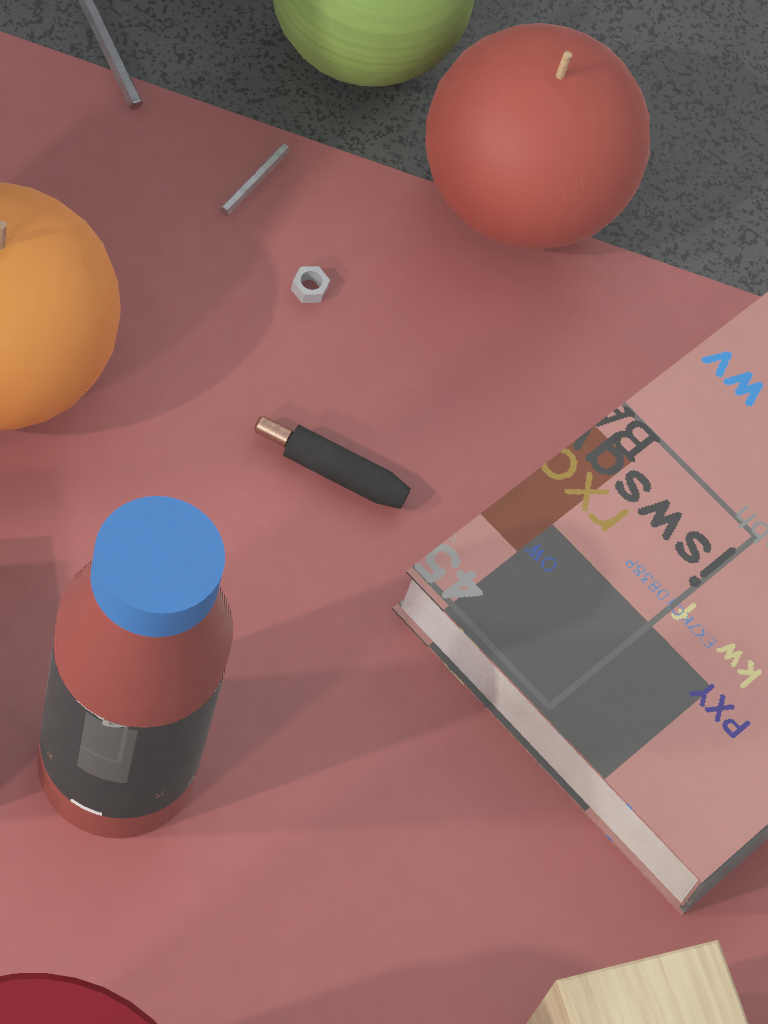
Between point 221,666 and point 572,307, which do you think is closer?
point 221,666

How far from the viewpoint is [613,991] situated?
704 millimetres

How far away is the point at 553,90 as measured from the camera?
80.8 cm

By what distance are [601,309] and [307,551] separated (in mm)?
125

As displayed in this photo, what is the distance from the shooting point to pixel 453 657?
0.785 m

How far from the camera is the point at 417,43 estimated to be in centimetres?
83.9

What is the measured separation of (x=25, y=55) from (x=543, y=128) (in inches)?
6.54

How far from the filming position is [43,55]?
33.86 inches

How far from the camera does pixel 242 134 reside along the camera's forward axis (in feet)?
2.817

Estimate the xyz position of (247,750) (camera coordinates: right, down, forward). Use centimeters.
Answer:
(-3.7, 6.5, 76.6)

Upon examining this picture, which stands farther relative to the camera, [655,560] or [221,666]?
[655,560]

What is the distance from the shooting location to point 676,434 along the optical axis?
2.642ft

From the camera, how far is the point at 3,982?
1.972 feet

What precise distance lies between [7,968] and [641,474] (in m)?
0.224

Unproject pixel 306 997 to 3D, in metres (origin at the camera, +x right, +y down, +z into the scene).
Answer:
(-0.020, 0.127, 0.737)

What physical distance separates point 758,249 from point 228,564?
202 mm

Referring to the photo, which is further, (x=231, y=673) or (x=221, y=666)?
(x=231, y=673)
